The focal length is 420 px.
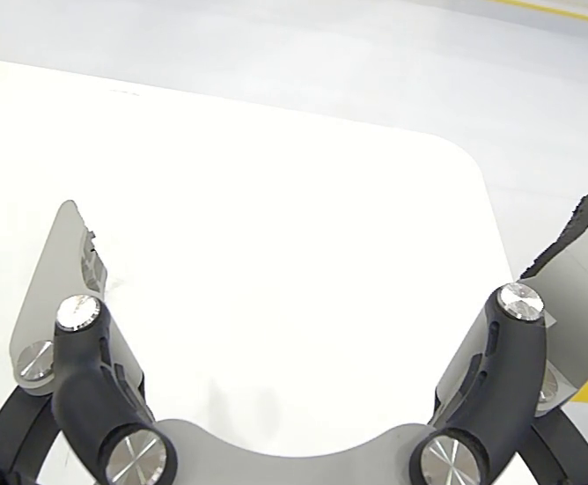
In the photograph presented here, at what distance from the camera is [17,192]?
33.5 centimetres

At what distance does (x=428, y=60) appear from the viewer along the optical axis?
1.790 m

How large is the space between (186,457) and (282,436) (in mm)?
211

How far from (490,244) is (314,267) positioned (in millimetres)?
155

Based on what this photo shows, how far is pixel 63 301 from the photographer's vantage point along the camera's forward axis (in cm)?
9.8

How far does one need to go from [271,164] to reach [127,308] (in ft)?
0.549

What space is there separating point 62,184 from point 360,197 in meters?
0.244

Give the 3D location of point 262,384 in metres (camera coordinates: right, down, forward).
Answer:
(-0.022, 0.088, 0.274)

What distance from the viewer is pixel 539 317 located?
77mm

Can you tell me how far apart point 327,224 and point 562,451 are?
0.272 m

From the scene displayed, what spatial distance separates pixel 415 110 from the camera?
1.563 metres

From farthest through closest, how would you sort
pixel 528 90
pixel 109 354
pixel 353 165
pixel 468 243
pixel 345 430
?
1. pixel 528 90
2. pixel 353 165
3. pixel 468 243
4. pixel 345 430
5. pixel 109 354

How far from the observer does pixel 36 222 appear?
0.322m

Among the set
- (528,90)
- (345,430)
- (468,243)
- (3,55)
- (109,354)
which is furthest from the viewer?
(528,90)

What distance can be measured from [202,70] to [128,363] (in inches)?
63.59

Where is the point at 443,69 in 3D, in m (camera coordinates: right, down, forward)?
(0.638, -0.745, 1.770)

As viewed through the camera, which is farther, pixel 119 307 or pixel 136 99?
pixel 136 99

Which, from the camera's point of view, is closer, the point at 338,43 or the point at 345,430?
the point at 345,430

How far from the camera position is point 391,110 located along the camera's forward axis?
5.065 ft

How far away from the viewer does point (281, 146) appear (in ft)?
1.296

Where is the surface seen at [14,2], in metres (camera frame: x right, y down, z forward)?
(-1.176, -0.976, 1.649)

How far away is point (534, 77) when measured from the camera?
1.829 meters

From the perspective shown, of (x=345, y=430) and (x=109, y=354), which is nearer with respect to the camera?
(x=109, y=354)
